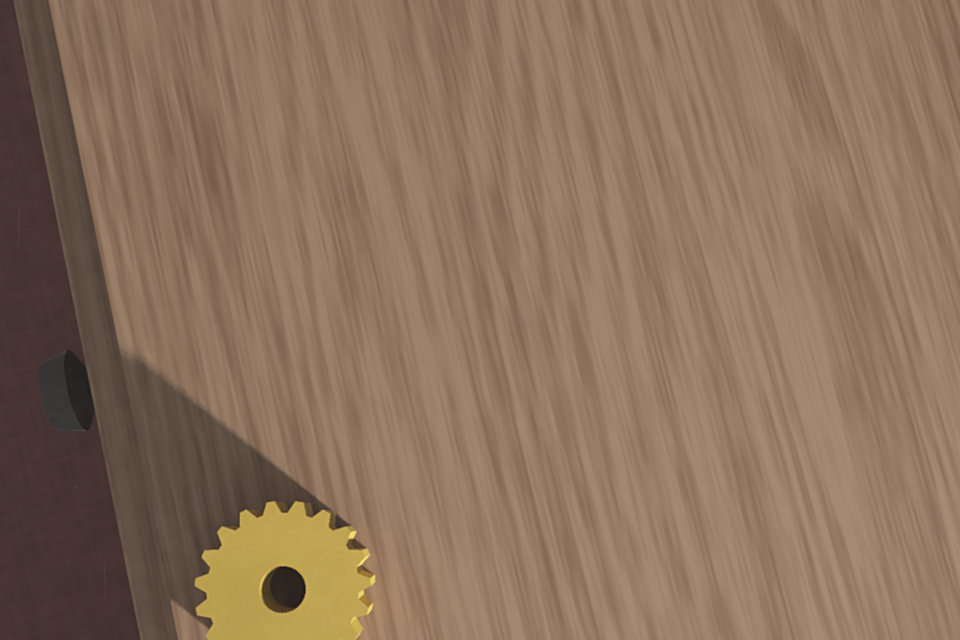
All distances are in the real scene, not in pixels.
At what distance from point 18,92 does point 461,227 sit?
0.380m

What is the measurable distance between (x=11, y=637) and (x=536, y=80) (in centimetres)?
40.7

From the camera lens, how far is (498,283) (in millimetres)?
379

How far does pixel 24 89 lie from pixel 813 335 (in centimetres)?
45.4

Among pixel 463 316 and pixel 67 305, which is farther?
pixel 67 305

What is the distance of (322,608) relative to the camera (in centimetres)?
34.4

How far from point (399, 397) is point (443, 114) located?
83mm

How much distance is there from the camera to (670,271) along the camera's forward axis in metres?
0.381

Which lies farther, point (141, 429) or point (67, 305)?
point (67, 305)

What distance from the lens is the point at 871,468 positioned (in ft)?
1.228

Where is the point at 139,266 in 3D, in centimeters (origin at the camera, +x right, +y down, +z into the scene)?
(-9.7, -1.5, 37.8)

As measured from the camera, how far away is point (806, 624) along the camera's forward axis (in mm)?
367

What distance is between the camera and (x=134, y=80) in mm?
386

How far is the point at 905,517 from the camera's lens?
0.372 metres

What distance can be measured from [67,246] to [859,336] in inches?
9.03

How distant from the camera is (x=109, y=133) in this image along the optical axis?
1.257ft

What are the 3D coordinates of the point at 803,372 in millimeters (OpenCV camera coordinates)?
(92, 15, 378)

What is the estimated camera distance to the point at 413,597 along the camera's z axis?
366 mm

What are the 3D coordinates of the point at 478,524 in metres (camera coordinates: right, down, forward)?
(0.000, 0.057, 0.369)

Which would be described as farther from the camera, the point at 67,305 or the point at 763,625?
the point at 67,305

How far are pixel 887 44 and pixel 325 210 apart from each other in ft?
0.565
